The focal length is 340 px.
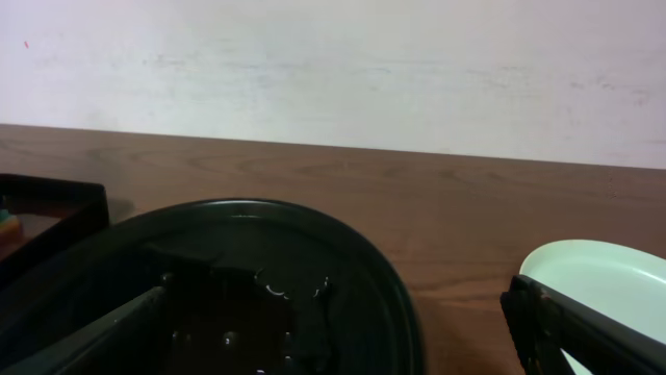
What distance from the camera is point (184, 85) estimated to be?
616 millimetres

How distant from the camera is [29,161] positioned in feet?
1.838

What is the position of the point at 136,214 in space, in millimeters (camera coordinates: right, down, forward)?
(-248, 36, 431)

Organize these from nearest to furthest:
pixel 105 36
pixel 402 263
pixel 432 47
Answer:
pixel 402 263 < pixel 432 47 < pixel 105 36

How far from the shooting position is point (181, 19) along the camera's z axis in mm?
559

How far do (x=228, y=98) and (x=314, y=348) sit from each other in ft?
1.587

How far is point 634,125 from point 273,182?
0.584 m

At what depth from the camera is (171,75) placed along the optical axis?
0.610m

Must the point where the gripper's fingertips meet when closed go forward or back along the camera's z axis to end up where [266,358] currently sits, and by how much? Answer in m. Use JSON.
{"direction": "forward", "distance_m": 0.164}

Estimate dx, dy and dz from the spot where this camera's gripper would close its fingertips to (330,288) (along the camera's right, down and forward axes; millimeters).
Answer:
(1, 63, 228)

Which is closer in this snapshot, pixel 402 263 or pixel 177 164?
pixel 402 263

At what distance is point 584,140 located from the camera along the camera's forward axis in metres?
0.562

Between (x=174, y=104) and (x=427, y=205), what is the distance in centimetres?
49.8

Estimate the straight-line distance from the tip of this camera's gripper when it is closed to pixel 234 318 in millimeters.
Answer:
228

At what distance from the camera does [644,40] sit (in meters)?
0.483

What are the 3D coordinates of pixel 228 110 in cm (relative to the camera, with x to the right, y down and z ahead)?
(-18.9, -14.0, 62.7)

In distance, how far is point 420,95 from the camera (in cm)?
56.4

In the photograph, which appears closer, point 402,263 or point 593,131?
point 402,263

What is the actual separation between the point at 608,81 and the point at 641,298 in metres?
0.366

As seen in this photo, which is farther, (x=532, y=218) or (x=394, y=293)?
(x=532, y=218)

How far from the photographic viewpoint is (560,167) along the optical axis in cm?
56.4

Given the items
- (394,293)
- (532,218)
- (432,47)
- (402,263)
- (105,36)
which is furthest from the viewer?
(105,36)

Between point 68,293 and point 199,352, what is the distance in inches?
6.00

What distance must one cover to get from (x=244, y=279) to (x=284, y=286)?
0.137 feet

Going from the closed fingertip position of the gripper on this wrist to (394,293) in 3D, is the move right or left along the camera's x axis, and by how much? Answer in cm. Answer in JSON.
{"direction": "right", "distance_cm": 5.9}

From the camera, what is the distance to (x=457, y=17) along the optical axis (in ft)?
1.648

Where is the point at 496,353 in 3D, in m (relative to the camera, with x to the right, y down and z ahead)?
(0.133, 0.134, 0.268)
